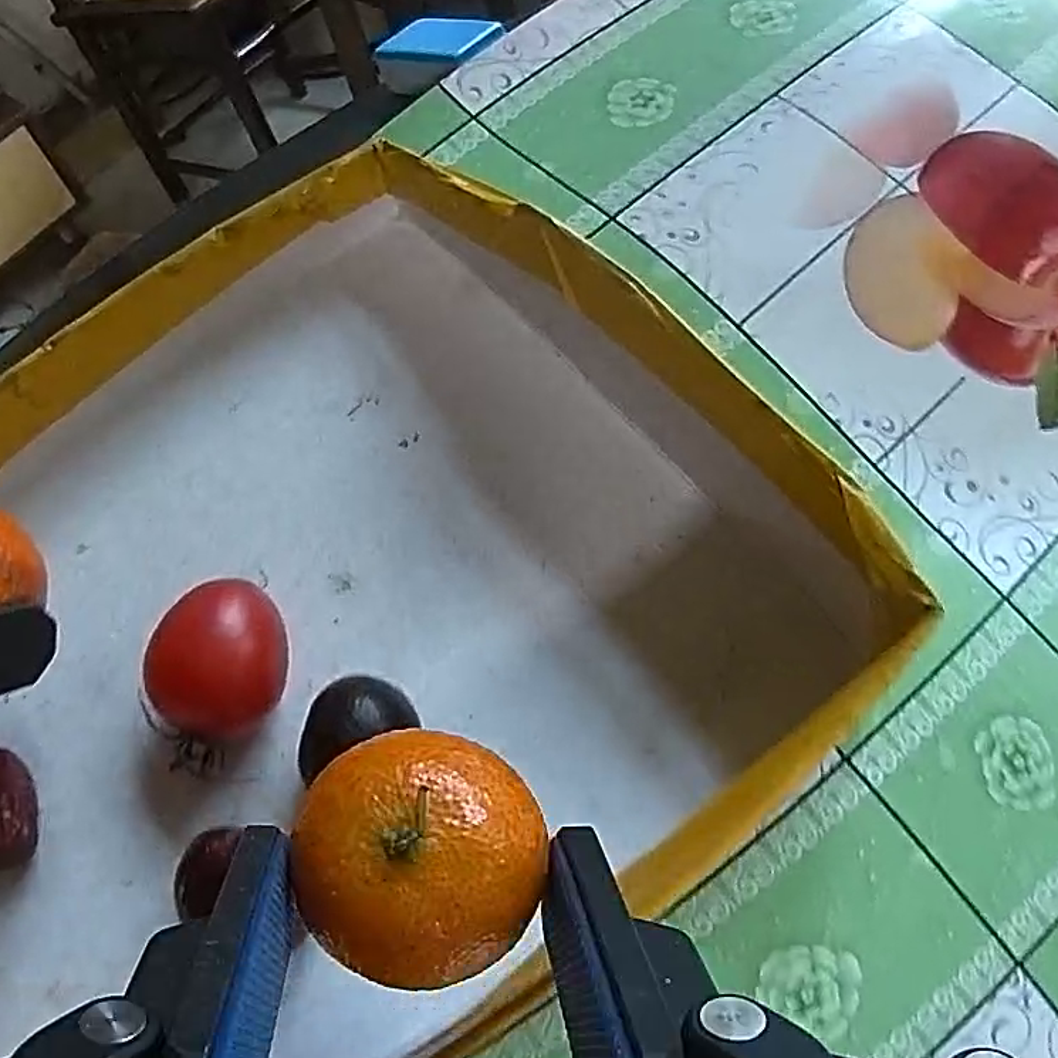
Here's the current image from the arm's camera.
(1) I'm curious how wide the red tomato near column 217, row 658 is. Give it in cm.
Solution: 3.1
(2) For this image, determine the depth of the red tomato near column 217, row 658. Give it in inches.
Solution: 7.0
